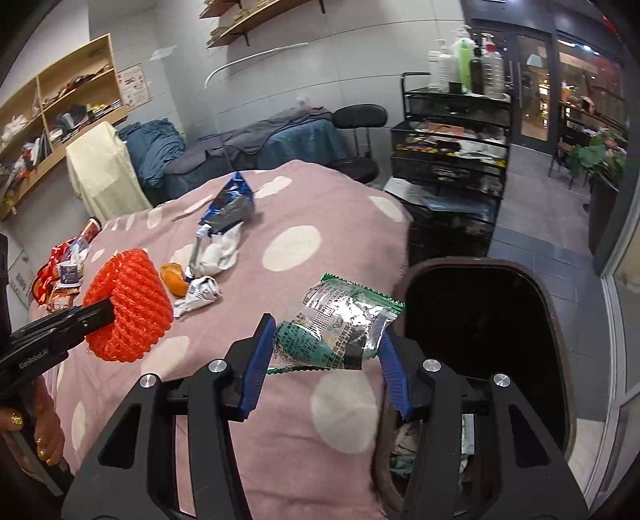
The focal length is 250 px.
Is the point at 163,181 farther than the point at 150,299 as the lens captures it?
Yes

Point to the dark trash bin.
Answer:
(553, 321)

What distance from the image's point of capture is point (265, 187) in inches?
15.93

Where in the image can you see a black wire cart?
(452, 160)

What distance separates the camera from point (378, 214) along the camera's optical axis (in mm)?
338

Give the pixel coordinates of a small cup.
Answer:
(66, 272)

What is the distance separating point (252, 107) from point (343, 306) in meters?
1.970

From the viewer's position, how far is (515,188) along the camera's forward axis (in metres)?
1.760

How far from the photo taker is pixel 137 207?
4.218 feet

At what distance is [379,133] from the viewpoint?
1164 millimetres

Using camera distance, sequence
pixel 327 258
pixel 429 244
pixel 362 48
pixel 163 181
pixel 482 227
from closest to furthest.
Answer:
pixel 327 258, pixel 482 227, pixel 429 244, pixel 362 48, pixel 163 181

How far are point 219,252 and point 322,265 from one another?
155 millimetres

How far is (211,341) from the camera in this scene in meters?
0.195

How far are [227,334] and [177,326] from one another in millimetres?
104

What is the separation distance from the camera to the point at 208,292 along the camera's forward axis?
0.865 ft

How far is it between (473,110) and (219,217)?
0.704m

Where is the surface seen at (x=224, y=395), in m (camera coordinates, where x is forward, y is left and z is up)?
(0.066, 0.032, -0.044)

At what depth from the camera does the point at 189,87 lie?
5.940 feet

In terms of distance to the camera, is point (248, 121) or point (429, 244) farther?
point (248, 121)

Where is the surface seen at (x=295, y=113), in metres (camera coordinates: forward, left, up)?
(1.093, 0.150, 0.740)
